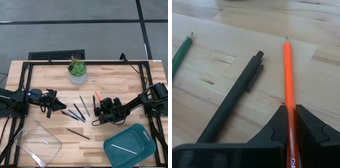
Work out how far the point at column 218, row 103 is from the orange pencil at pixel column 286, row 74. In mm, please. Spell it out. Sixty-three millimetres.
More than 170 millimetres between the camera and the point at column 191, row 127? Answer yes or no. No.
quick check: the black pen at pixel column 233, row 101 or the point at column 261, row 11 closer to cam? The black pen at pixel column 233, row 101.
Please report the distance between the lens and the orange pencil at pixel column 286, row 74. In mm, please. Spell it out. One hundred twenty-eight millimetres.
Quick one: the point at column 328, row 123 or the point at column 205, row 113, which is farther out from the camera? The point at column 205, row 113.
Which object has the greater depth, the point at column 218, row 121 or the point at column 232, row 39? The point at column 232, row 39.
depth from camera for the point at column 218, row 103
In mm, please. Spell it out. One hundred thirty-one millimetres.
